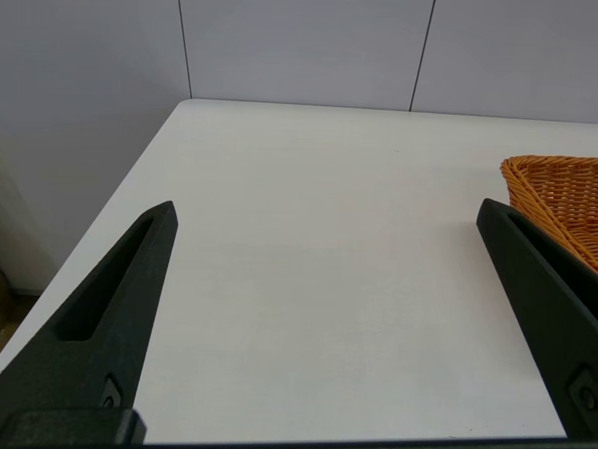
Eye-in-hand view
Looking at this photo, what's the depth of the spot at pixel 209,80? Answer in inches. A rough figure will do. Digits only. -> 26
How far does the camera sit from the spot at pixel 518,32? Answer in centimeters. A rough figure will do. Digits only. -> 61
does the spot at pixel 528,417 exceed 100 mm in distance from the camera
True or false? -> true
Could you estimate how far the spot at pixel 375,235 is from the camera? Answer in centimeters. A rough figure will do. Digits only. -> 44
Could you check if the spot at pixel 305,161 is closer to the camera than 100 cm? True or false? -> true
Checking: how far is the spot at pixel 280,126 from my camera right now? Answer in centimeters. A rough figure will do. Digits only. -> 62
